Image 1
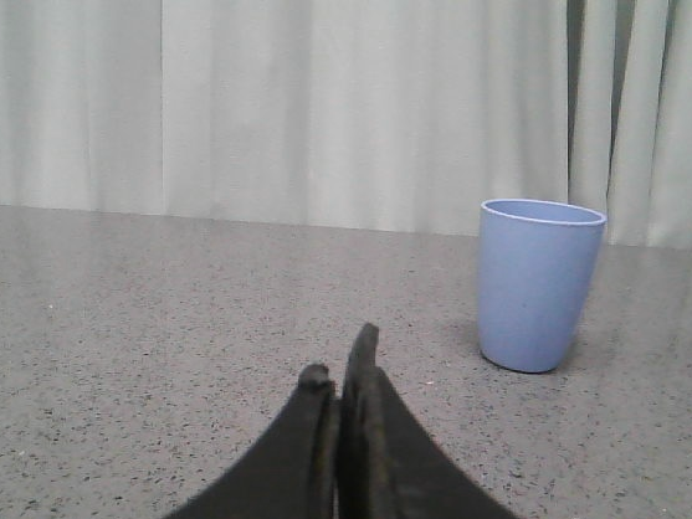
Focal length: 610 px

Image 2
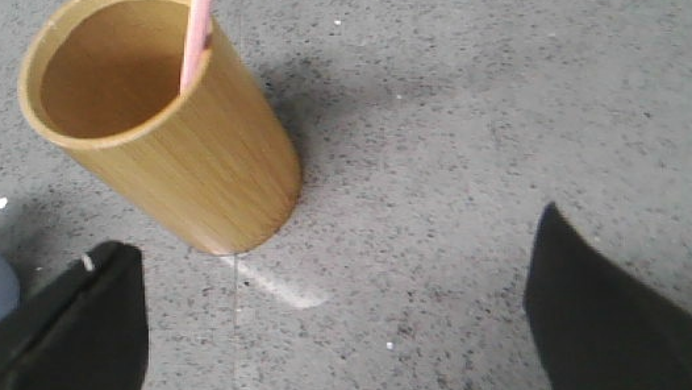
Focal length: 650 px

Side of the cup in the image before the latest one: right.
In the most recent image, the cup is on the left.
